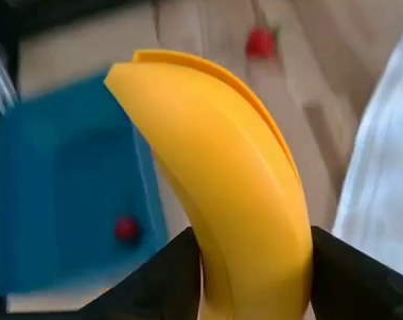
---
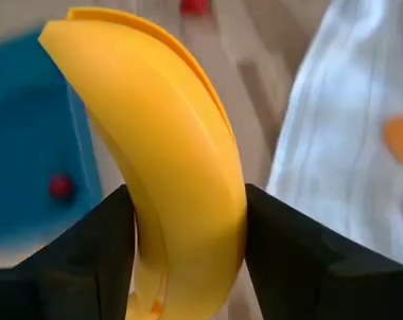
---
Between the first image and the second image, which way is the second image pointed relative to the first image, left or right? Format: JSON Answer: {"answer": "right"}
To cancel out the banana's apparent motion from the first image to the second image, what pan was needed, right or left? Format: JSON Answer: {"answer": "left"}
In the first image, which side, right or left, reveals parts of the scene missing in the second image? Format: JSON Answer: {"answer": "left"}
